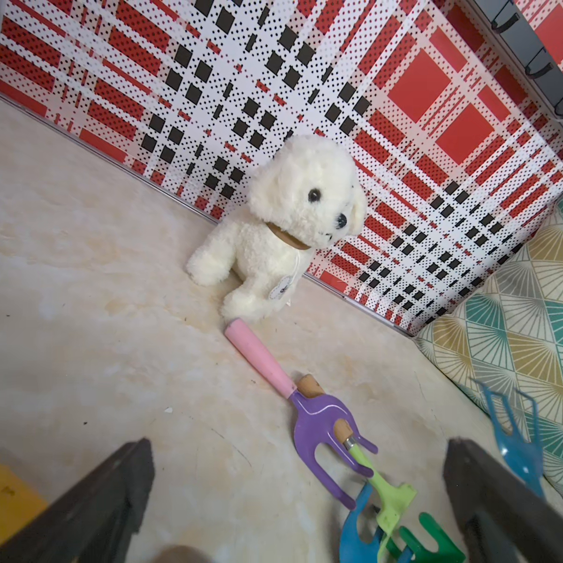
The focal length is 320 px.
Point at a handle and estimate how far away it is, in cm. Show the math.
Location: (240, 335)
Endpoints: (229, 323), (292, 392)
Apparent span = √((292 − 229)² + (392 − 323)²) = 93 px
Physical span ≈ 10.1 cm
Distance from the camera = focal length × physical span ÷ apparent span = 320 × 10.1 ÷ 93 = 34.8 cm
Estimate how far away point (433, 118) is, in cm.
51.4
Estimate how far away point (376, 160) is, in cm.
55.2
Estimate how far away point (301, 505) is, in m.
0.287
